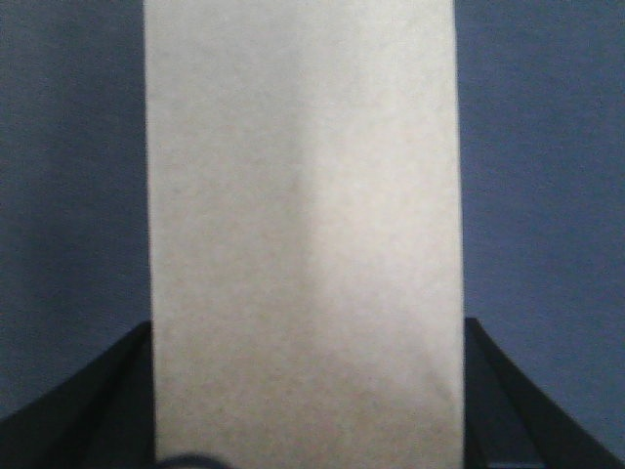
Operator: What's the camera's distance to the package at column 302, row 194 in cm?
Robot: around 8.3 cm
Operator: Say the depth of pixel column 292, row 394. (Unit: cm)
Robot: around 8.1 cm
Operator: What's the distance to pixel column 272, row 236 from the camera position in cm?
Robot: around 8.3 cm
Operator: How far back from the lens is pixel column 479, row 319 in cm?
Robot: around 26.5 cm
